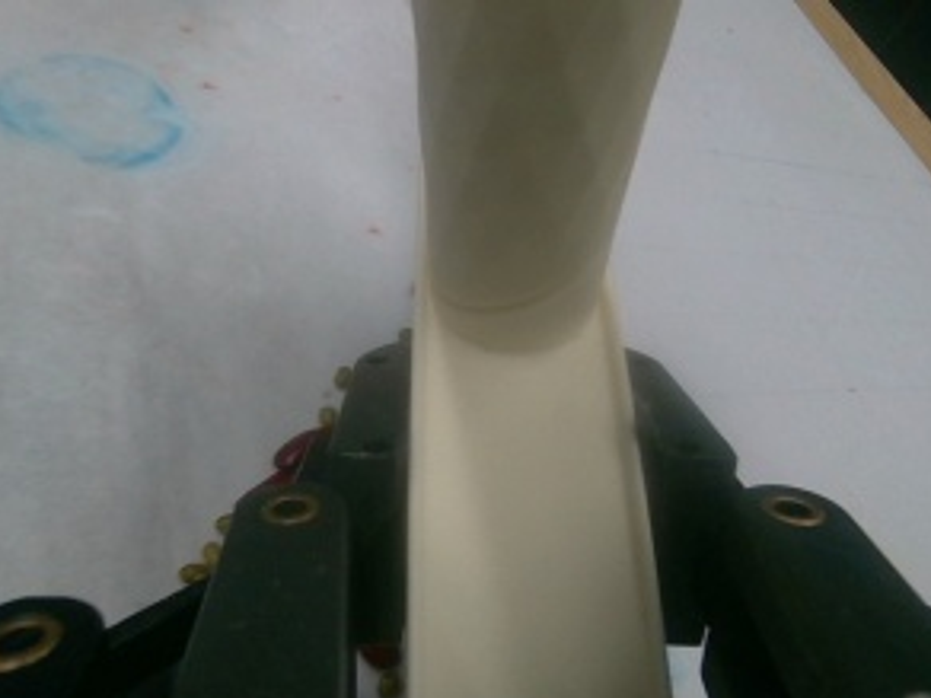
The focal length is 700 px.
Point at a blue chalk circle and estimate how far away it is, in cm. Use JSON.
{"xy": [78, 103], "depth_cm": 19.4}
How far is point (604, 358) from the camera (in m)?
0.095
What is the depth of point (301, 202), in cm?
20.1
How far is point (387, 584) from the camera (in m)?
0.079
